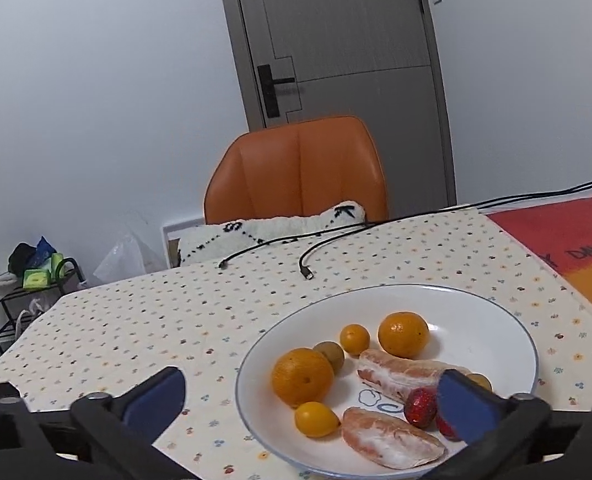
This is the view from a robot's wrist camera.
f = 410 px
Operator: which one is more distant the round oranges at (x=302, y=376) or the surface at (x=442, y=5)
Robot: That's the surface at (x=442, y=5).
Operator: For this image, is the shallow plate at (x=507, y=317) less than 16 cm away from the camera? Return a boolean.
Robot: false
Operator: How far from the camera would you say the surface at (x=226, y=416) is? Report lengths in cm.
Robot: 29.4 cm from the camera.
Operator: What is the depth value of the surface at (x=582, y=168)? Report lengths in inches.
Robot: I'd say 35.2 in.
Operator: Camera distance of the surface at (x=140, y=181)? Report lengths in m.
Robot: Looks like 1.804 m.
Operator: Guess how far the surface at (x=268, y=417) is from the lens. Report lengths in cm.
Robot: 25.2 cm or so.
